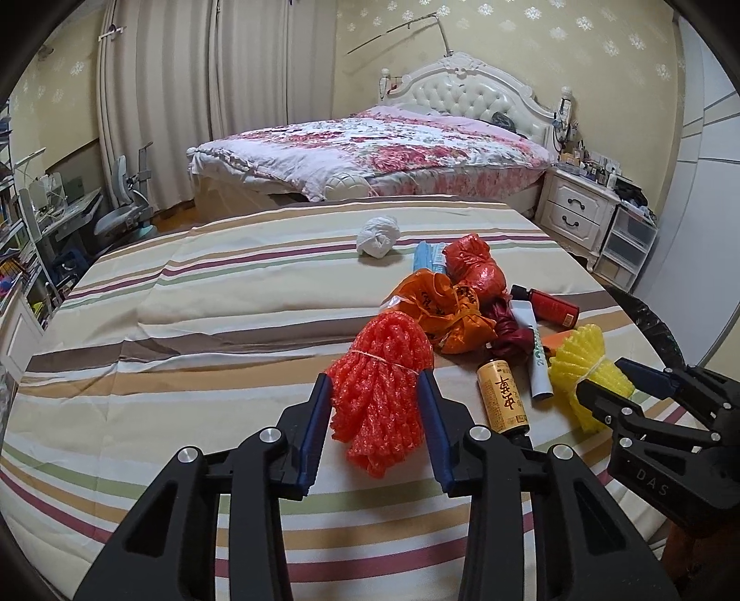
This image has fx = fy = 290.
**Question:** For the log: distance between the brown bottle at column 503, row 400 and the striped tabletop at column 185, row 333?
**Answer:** It comes to 25 centimetres.

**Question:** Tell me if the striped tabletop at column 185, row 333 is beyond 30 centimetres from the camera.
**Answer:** No

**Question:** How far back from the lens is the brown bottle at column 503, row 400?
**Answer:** It's roughly 15 centimetres from the lens.

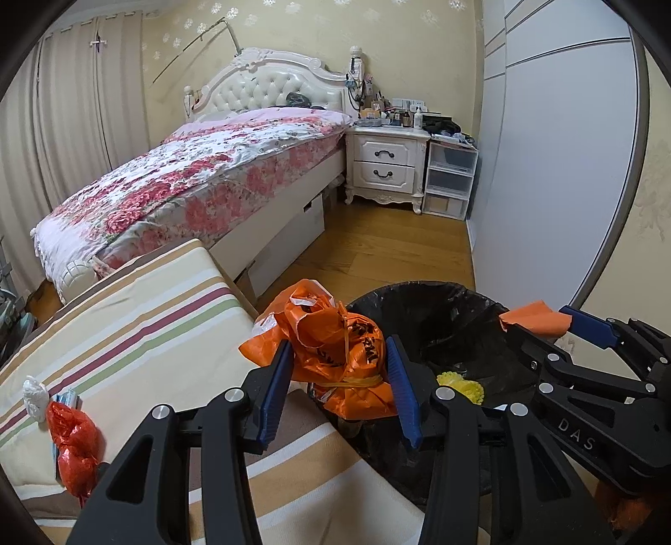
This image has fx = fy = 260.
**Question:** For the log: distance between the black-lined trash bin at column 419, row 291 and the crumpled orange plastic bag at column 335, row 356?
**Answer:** It comes to 25 centimetres.

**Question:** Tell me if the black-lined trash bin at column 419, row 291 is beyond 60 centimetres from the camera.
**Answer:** No

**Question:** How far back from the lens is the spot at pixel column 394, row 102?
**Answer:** It's roughly 154 centimetres from the lens.

